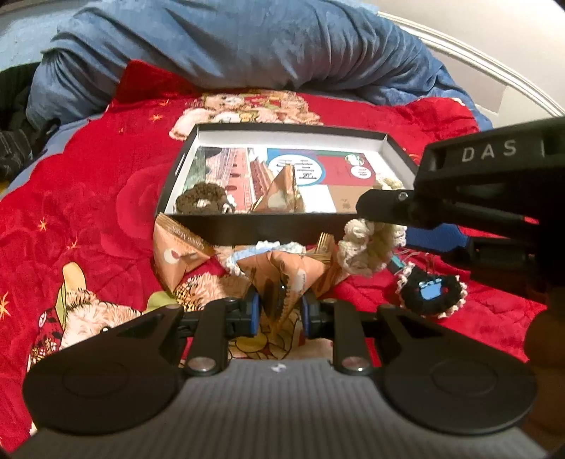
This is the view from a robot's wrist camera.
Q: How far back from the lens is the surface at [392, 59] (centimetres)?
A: 60.5 cm
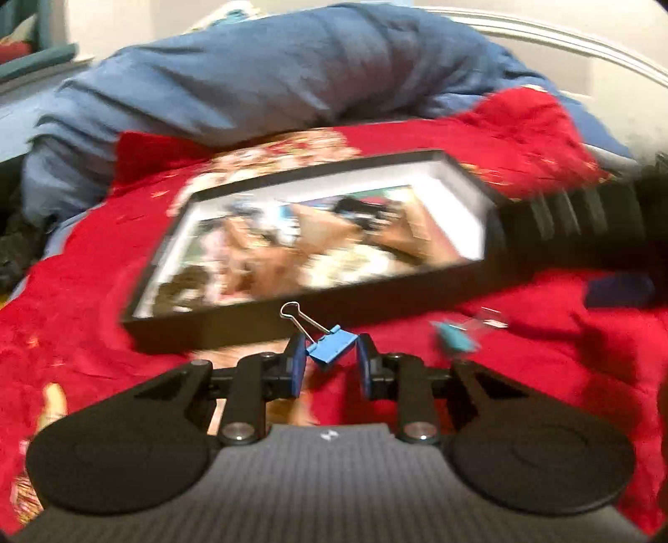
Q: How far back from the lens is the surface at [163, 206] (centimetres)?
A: 42.5 cm
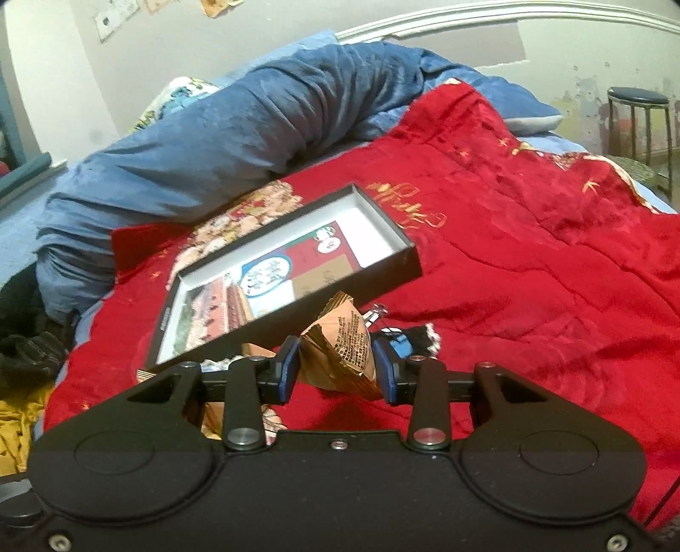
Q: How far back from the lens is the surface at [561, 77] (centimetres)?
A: 91.2 cm
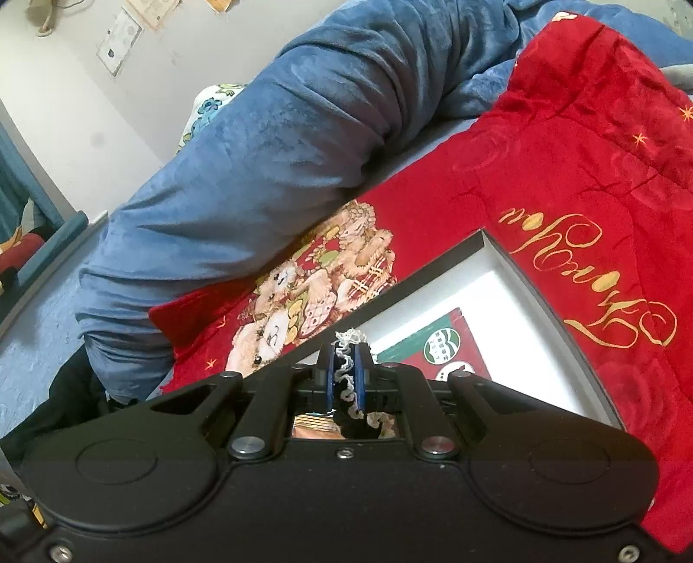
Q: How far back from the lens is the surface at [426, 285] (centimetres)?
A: 25.5 cm
